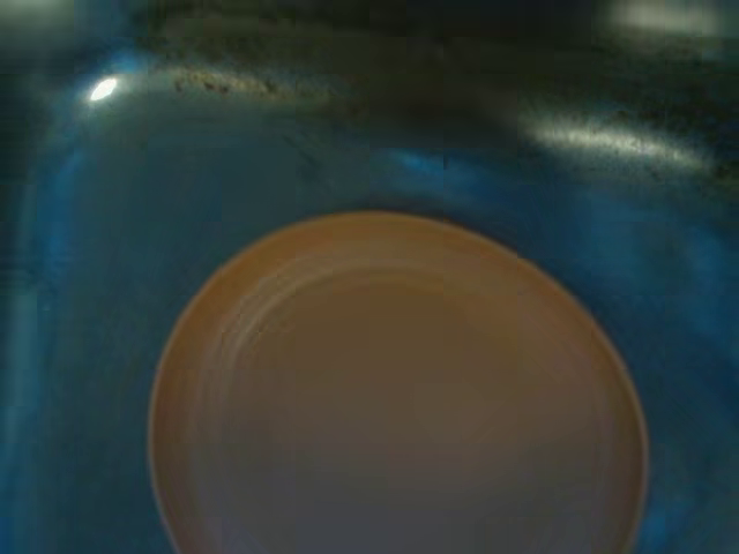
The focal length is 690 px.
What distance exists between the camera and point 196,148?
0.289m

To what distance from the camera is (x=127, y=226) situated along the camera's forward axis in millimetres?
293

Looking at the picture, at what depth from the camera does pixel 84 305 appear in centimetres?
29.5

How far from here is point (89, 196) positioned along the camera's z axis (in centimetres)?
29.4

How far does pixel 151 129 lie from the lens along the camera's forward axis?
29.0cm

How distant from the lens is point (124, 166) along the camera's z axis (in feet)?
0.959

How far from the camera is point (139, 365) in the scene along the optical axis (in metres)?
0.293

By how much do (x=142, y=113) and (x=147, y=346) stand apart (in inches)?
3.83

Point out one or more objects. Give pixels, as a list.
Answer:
- round disc [400,394]

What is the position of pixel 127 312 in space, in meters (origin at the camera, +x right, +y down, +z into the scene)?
(-0.106, 0.013, 0.294)

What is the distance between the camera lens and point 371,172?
28.0 cm

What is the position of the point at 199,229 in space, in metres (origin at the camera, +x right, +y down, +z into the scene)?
(-0.075, -0.022, 0.290)

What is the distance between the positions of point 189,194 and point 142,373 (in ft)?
0.256
